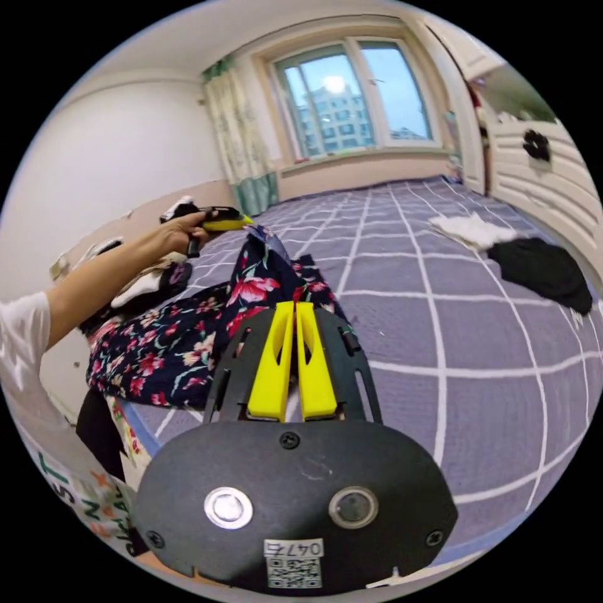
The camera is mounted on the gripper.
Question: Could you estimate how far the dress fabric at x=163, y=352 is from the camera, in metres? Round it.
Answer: 0.41 m

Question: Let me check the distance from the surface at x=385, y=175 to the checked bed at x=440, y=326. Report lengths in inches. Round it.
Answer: 84 in

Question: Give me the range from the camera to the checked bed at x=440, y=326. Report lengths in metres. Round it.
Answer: 0.28 m

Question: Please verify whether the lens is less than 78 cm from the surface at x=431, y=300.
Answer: Yes

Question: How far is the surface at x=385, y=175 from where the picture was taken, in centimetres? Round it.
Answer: 158 cm

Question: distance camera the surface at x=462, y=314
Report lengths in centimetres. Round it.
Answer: 28 cm

